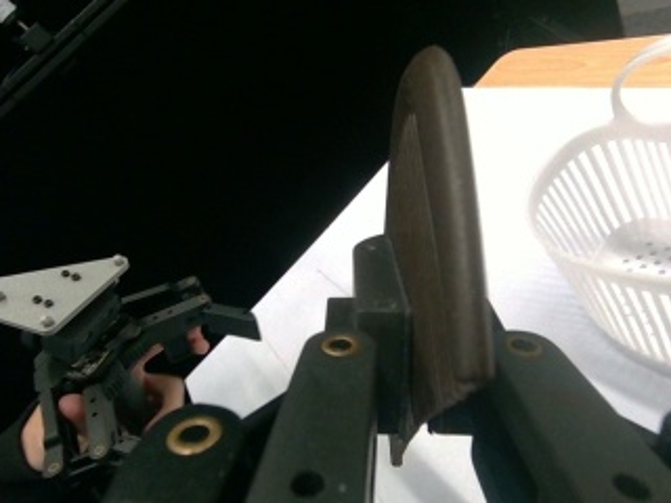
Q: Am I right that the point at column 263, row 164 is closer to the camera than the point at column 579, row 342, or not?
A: no
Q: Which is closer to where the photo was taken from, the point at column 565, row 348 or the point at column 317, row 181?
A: the point at column 565, row 348
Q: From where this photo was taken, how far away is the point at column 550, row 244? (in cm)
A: 22.5 centimeters
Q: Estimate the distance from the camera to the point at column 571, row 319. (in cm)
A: 29.3 centimeters
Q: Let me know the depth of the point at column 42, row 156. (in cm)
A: 92.7 centimeters
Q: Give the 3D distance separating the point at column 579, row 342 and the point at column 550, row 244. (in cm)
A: 9.5 centimeters
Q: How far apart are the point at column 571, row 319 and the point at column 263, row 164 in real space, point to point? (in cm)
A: 94.4 centimeters
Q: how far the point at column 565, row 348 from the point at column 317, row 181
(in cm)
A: 98.9 centimeters
